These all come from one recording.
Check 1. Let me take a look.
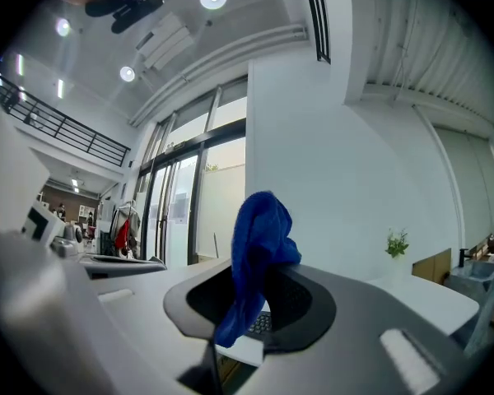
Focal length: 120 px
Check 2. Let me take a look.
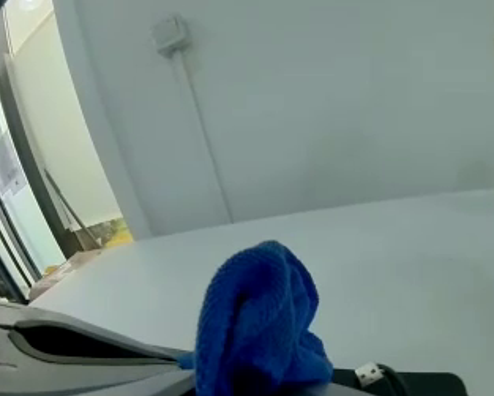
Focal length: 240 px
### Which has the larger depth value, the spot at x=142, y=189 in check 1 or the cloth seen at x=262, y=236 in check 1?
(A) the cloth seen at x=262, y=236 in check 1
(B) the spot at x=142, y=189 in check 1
B

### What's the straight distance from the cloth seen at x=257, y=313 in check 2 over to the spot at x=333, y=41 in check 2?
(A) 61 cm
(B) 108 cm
A

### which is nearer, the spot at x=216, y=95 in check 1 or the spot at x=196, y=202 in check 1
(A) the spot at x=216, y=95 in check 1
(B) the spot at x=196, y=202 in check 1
B

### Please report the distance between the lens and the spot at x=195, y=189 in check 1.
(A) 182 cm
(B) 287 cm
A

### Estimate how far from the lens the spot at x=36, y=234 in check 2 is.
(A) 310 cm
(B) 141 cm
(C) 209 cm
B

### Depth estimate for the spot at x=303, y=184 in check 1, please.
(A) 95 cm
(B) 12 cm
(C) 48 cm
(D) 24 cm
A

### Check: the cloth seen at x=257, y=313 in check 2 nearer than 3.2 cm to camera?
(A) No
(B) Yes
A

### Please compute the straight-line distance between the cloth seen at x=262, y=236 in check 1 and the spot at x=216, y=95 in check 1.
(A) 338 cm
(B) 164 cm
A

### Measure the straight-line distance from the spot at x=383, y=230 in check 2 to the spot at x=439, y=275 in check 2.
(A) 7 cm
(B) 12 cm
B

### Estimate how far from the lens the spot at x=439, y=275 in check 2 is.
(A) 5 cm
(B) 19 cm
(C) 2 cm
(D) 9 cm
B

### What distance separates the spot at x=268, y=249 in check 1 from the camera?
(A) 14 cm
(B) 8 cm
B

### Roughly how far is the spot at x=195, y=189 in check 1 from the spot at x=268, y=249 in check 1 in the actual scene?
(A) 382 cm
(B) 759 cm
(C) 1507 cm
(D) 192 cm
D

